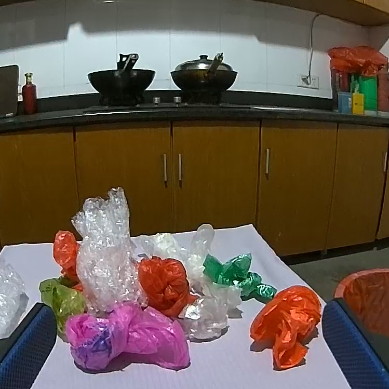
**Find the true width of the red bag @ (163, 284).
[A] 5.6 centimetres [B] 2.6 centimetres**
A

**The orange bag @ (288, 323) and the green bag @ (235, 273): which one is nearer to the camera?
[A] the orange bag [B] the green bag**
A

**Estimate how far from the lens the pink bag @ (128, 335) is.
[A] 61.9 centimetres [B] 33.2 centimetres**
B

